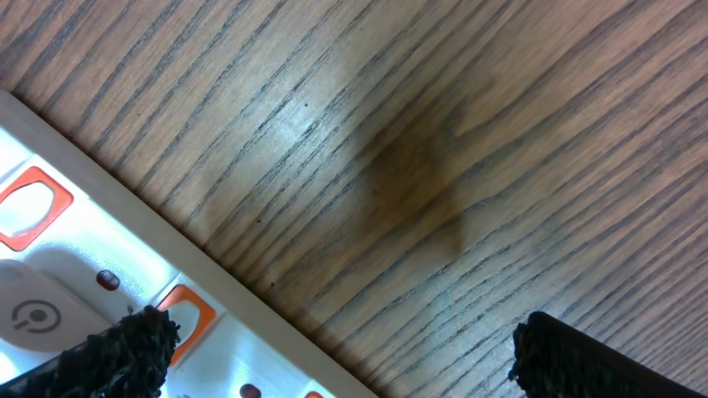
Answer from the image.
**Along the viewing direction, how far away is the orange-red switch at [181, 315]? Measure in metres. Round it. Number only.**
0.11

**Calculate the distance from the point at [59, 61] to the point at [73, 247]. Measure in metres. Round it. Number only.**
0.06

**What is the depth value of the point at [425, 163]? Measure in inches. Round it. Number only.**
5

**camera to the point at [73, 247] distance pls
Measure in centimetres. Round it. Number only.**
10

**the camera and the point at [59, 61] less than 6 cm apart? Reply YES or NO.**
NO.

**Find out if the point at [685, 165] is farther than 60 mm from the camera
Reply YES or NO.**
YES.

